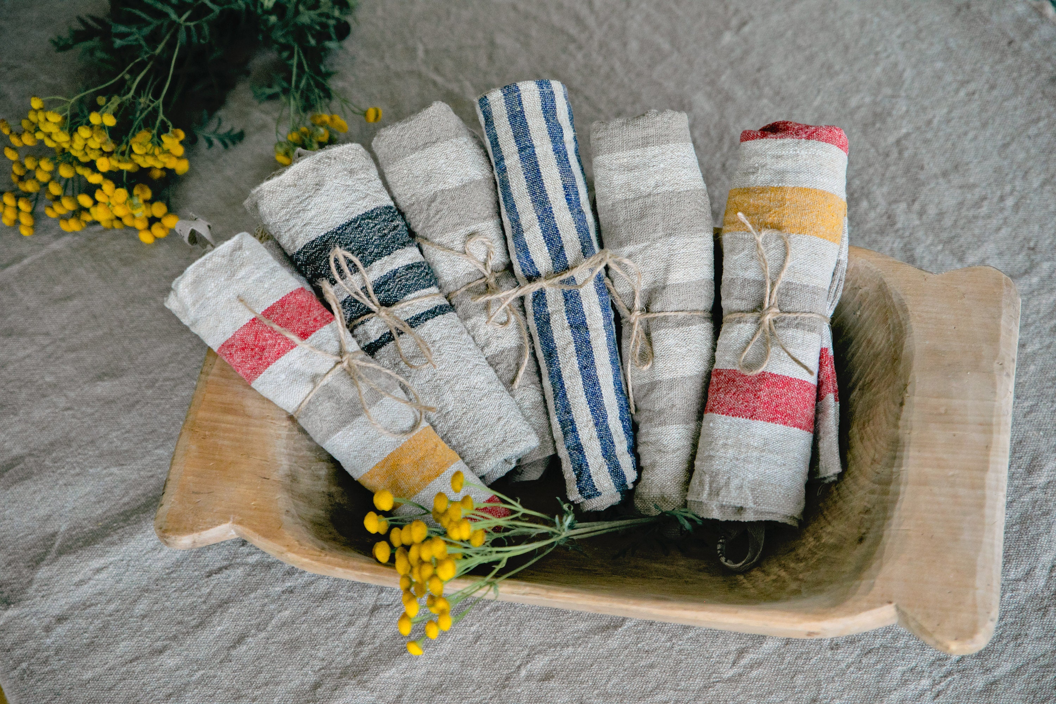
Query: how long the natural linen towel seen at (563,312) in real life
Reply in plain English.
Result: Around 10.5 inches long.
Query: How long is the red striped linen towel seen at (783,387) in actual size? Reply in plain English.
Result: I make the red striped linen towel seen at (783,387) about 9.3 inches.
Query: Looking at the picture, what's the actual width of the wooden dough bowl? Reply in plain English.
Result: That'd be about 8.6 inches.
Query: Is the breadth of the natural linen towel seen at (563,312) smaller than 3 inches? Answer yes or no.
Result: Yes
